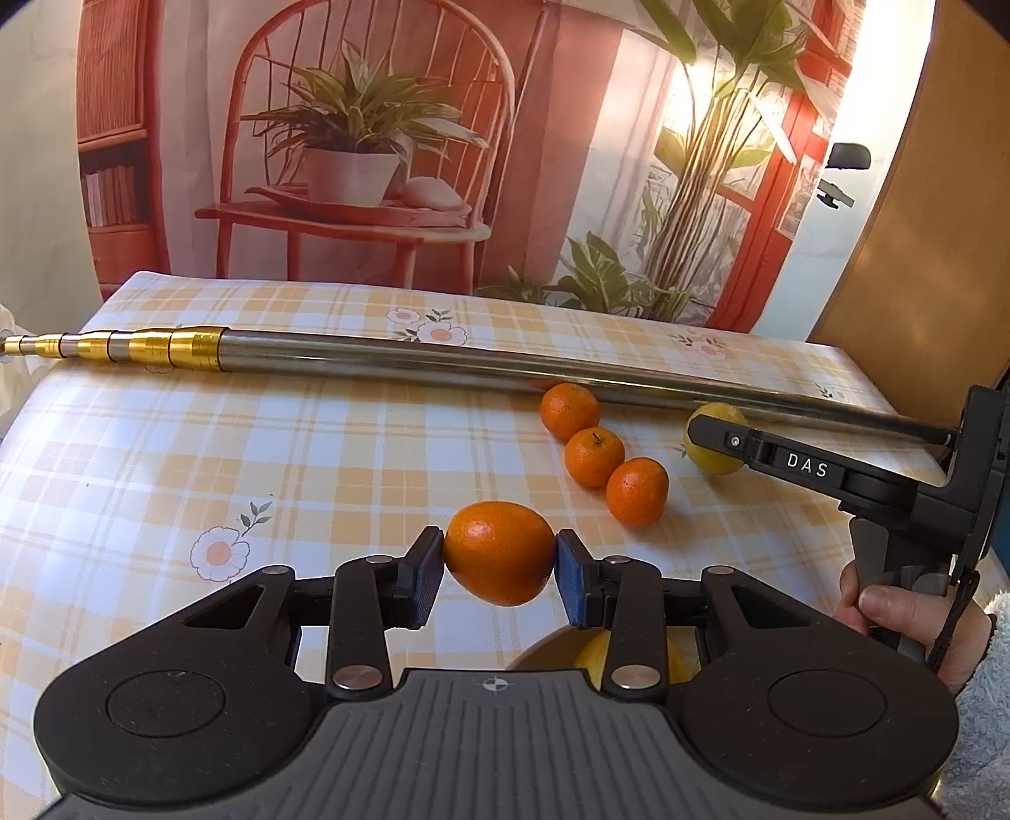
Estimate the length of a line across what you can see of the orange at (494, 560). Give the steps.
Actual size ~ 3.0 cm
Edge pixels: (480, 597), (517, 504)
Size in the image = sqrt((517 - 480)**2 + (597 - 504)**2) = 100 px
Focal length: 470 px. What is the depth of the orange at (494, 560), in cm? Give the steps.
Distance from the camera = focal length * actual size / size in the image = 470 * 3.0 / 100 = 14.1 cm
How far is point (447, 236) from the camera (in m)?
0.66
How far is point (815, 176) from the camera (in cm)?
55.5
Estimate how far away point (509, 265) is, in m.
0.70
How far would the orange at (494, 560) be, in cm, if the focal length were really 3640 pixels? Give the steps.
Distance from the camera = focal length * actual size / size in the image = 3640 * 3.0 / 100 = 109.2 cm
